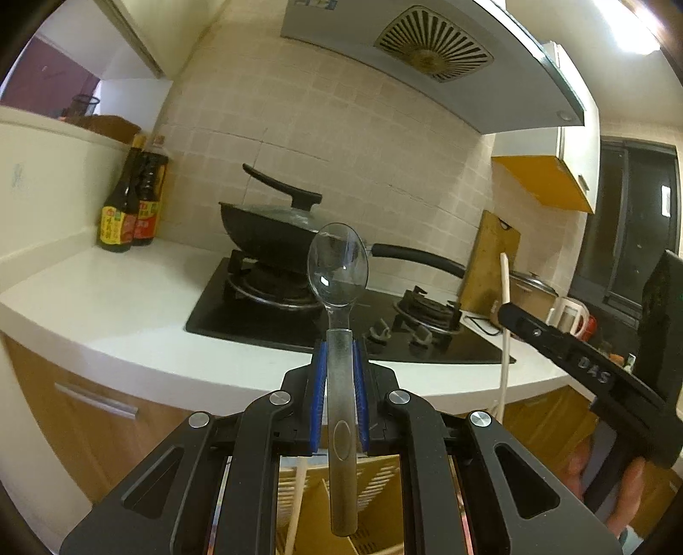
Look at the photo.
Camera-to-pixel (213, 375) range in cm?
23.9cm

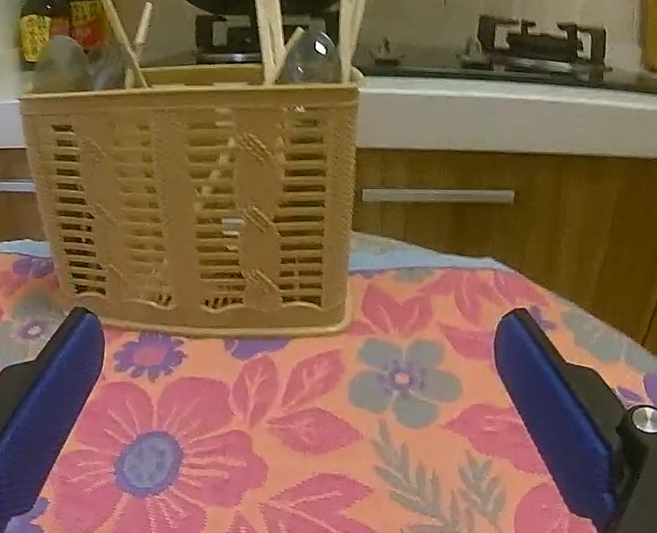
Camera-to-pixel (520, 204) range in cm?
44.8cm

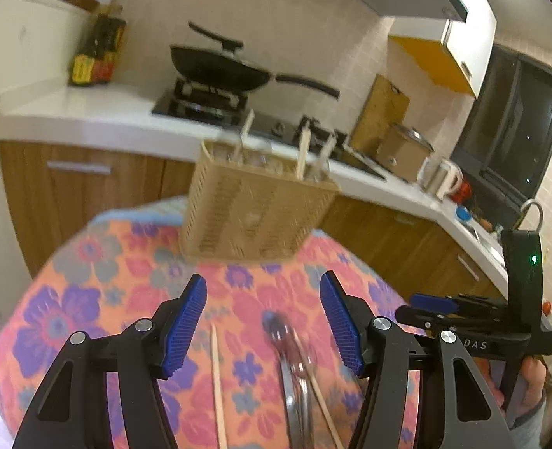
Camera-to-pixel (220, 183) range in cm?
23.9cm

